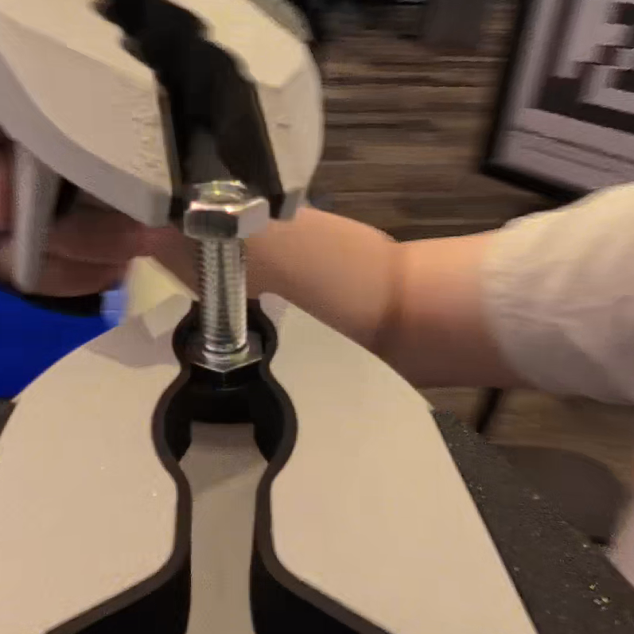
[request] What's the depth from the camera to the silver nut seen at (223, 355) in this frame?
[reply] 10.9 centimeters
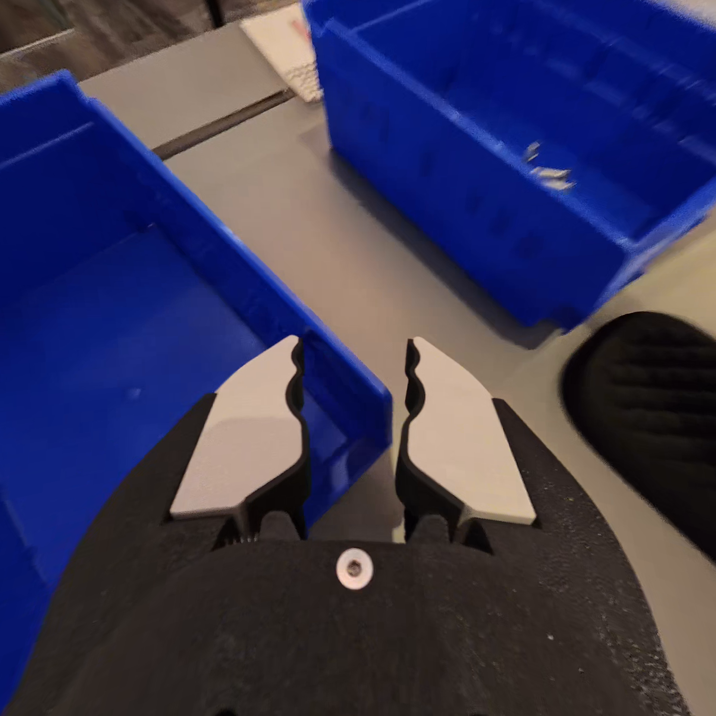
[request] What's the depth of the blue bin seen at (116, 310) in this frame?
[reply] 23.7 centimeters
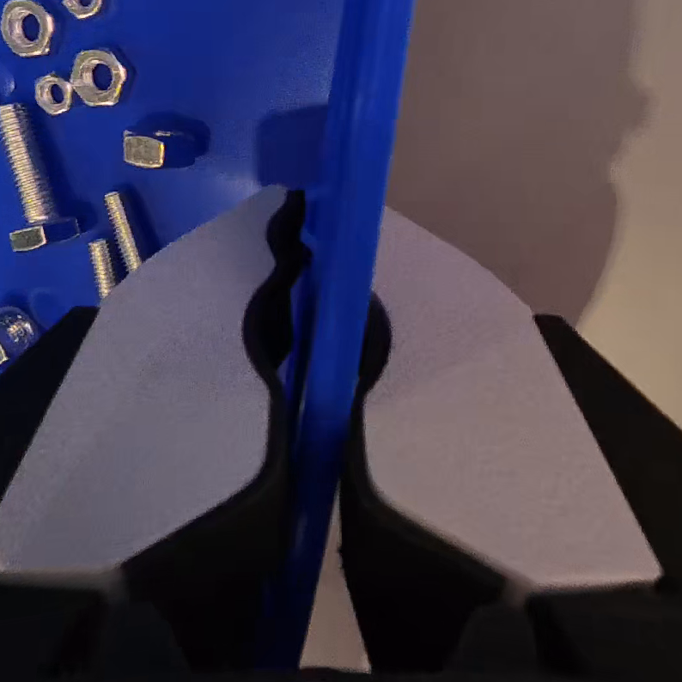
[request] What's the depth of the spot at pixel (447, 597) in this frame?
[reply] 7.2 centimeters
